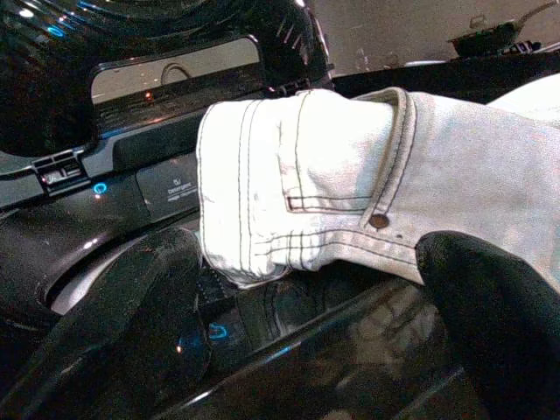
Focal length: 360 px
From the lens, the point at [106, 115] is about forty-two centimetres away.
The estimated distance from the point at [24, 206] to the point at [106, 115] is fourteen centimetres.
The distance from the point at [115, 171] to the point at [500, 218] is forty-two centimetres.
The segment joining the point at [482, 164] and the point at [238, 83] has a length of forty centimetres.
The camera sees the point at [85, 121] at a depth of forty-one centimetres.
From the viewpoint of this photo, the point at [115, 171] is forty-four centimetres away.
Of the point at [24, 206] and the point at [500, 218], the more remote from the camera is the point at [24, 206].
